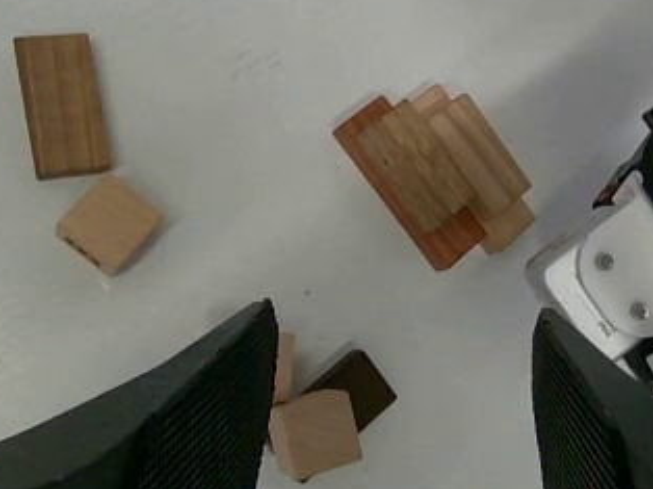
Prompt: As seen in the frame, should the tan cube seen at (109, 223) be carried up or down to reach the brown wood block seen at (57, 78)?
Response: up

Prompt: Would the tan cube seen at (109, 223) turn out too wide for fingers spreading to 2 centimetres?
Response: yes

